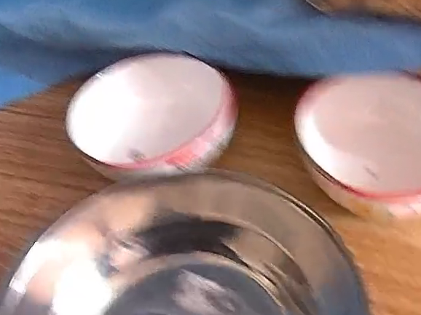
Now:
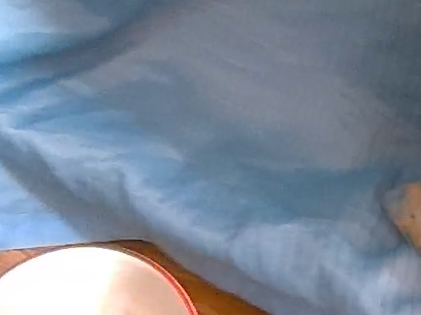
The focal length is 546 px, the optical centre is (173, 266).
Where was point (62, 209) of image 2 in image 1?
[21, 67]
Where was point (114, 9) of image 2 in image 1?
out of view
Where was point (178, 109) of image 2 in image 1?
out of view
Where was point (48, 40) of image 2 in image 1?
out of view
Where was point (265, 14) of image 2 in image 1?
out of view
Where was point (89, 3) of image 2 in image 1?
out of view
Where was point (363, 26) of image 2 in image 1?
out of view
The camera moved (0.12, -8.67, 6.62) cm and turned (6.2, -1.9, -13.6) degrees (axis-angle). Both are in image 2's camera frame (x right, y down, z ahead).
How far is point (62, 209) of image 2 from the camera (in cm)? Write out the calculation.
Same point in image 1: (21, 67)
Lens distortion: too large to triangulate
Depth by eye ≈ 29.1 cm
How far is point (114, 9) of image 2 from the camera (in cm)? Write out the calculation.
Same point in image 1: out of view, so can't triangulate
Depth by eye ≈ 23.9 cm
